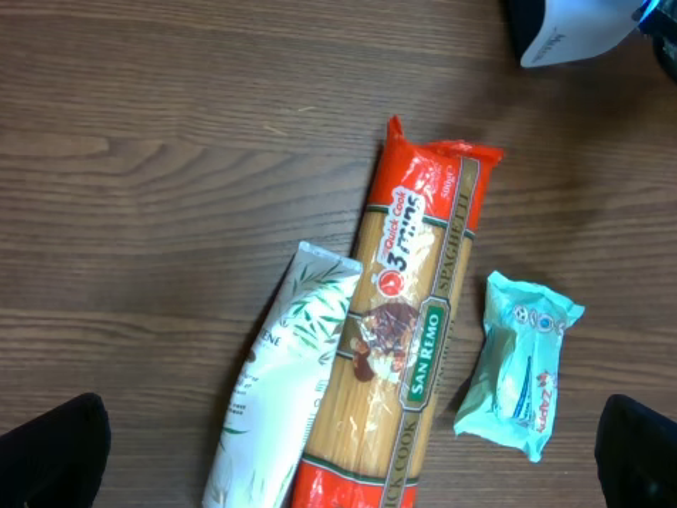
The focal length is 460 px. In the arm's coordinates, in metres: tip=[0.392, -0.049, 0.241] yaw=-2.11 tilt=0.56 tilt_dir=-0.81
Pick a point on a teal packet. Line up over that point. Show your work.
Teal packet: at (507, 413)
Going straight down, the gripper lands at: (291, 335)
Gap right in the picture ≈ 0.145 m
Gap up in the picture ≈ -0.053 m
Picture right, in the arm's axes = (cos(yaw), sin(yaw)) = (cos(-2.11), sin(-2.11)) = (-0.513, -0.858)
Picture up, in the arm's axes = (-sin(yaw), cos(yaw)) = (0.858, -0.513)
Move = gap right × picture right + gap up × picture up = 0.145 × (-0.513, -0.858) + (-0.053) × (0.858, -0.513) = (-0.120, -0.097) m
Goal = tip + move = (0.392, -0.049) + (-0.120, -0.097) = (0.272, -0.146) m
Distance to move = √((-0.120)² + (-0.097)²) = 0.154 m
Lined up before moving (within 0.02 m)? 0.154 ≥ 0.02, so no
